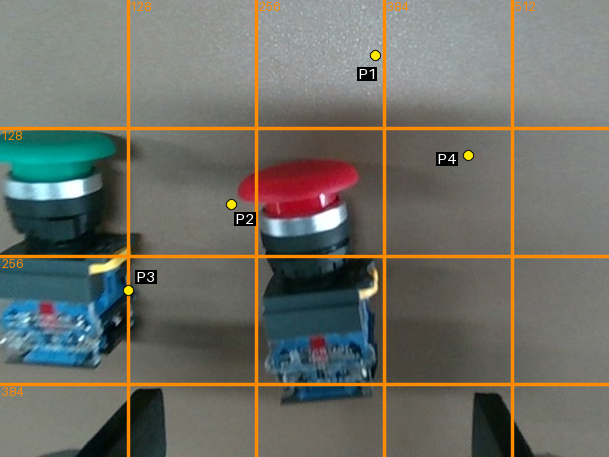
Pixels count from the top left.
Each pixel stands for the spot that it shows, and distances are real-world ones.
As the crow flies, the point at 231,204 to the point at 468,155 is 86 millimeters.
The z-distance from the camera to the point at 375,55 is 174 millimeters.
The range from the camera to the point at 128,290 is 206 millimeters.
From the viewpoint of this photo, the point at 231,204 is 195 millimeters away.
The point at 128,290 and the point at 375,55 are 125 millimeters apart.
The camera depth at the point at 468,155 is 178 millimeters.
